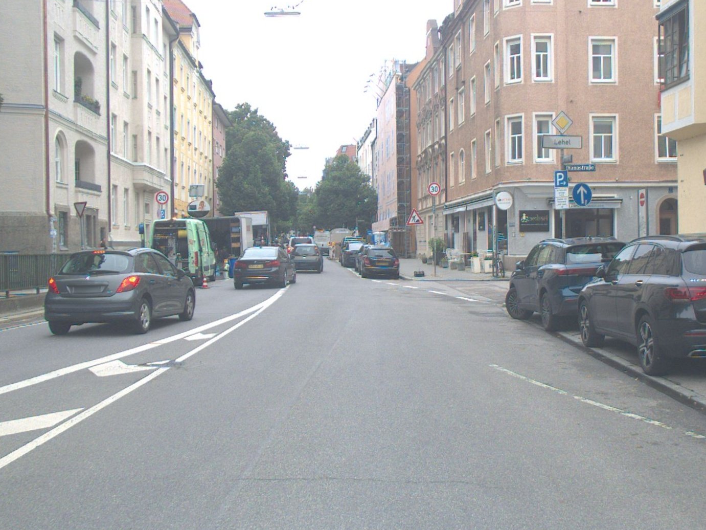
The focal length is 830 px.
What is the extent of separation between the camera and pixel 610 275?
466 inches

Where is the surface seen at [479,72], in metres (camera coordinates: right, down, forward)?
(6.85, -9.93, 44.34)

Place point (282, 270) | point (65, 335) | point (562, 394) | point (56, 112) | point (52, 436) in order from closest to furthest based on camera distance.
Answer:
point (52, 436)
point (562, 394)
point (65, 335)
point (282, 270)
point (56, 112)

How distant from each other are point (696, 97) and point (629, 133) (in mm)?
18259

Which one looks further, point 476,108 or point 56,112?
point 476,108

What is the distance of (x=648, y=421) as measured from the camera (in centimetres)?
738

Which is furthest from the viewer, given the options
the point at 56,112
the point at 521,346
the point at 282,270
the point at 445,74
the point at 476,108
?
the point at 445,74

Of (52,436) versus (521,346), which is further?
(521,346)

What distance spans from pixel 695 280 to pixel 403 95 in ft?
215

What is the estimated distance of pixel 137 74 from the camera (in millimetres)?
48307

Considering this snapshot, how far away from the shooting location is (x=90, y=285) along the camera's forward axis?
1400cm

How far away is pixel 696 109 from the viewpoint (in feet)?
63.9

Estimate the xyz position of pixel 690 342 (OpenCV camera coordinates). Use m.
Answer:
(3.81, 0.83, 9.21)

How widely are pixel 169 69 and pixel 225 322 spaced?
47.7 metres

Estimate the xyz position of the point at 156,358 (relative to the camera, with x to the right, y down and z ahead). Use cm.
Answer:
(-269, 123, 1148)

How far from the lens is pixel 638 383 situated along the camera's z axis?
9.39 metres

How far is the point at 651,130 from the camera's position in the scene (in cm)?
3713

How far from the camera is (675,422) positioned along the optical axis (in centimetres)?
727

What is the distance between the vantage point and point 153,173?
51.0m

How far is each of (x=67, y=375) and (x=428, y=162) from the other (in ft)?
179

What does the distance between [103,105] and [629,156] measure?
25475 millimetres

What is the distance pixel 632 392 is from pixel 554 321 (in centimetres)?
630

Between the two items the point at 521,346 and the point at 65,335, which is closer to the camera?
the point at 521,346
